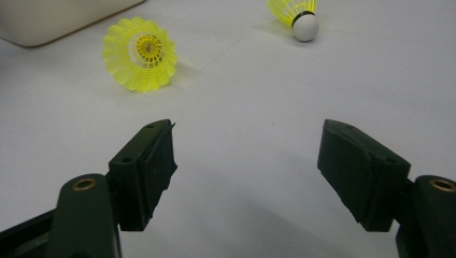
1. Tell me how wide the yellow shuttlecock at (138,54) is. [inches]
Around 2.5 in across.
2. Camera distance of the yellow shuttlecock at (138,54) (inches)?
Depth: 9.6 in.
